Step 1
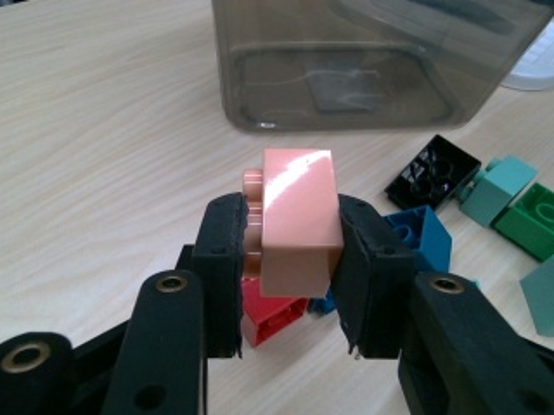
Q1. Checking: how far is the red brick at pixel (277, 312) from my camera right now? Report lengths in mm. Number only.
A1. 164

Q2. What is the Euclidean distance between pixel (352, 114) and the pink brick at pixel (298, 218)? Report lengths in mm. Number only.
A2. 195

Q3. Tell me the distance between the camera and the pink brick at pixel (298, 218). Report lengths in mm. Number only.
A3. 97

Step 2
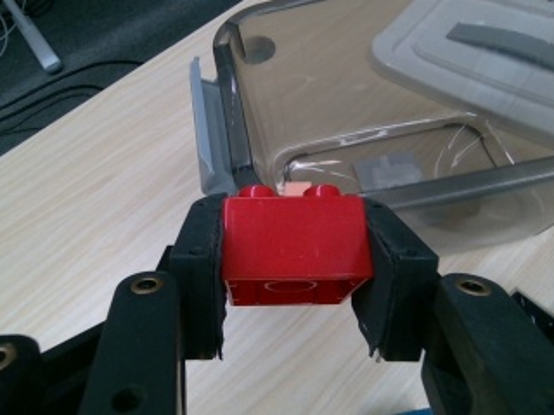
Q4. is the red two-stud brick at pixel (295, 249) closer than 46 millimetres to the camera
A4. No

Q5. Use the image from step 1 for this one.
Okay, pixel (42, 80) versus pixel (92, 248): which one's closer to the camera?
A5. pixel (92, 248)

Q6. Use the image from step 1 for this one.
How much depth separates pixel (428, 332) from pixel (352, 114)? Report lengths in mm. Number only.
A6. 207

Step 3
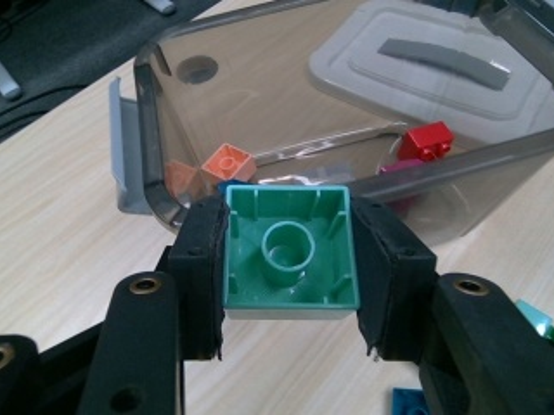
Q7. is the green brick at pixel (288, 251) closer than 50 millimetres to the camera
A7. No

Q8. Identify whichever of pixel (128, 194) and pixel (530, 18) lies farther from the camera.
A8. pixel (530, 18)

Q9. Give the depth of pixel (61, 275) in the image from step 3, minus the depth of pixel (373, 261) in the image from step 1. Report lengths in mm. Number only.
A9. 216

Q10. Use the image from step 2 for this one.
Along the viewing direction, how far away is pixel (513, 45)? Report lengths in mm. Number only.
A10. 374

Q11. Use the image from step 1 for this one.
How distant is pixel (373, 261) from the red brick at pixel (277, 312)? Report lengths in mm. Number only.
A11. 97

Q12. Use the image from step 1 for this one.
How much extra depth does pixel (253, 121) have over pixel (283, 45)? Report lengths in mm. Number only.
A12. 48

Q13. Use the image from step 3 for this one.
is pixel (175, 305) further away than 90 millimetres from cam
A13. No

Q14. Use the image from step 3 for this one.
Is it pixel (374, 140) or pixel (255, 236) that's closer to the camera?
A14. pixel (255, 236)

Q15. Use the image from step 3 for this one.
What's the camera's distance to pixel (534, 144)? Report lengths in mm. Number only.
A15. 174

